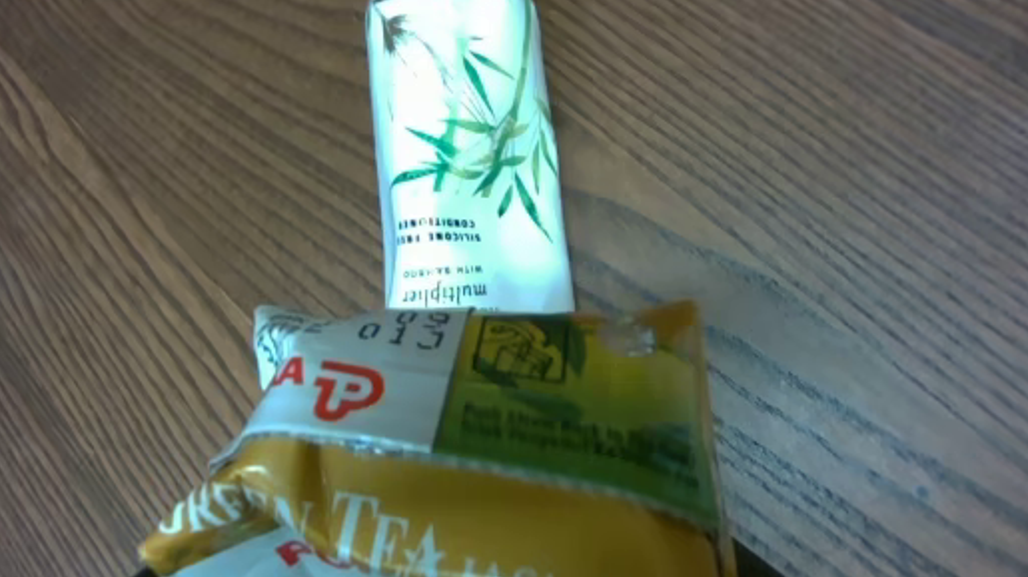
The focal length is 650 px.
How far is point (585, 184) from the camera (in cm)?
19.7
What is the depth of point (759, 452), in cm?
17.2
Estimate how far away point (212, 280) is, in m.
0.222
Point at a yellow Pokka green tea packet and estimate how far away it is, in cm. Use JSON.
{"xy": [454, 508], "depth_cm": 6.0}
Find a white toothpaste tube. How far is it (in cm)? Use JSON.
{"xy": [468, 150], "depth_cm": 16.5}
